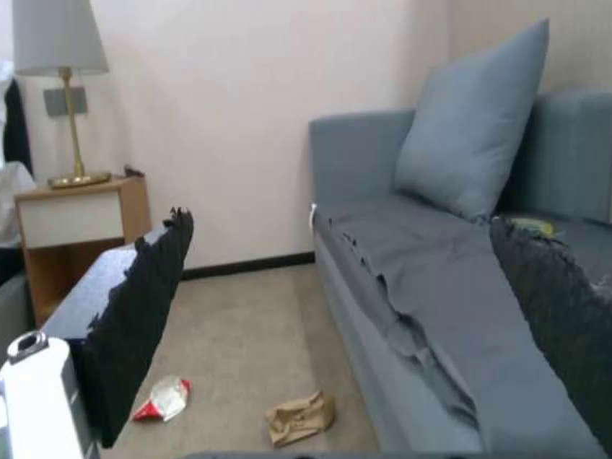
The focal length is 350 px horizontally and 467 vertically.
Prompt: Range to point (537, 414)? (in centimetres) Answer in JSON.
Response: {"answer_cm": 40.2}

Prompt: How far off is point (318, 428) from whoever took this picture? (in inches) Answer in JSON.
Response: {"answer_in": 34.7}

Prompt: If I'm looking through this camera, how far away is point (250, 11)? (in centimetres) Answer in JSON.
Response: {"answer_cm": 167.2}

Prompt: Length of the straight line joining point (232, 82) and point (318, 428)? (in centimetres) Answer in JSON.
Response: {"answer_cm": 130.1}

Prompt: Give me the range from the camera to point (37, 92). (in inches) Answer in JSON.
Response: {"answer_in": 63.3}

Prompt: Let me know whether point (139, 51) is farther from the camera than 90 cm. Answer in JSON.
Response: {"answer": true}

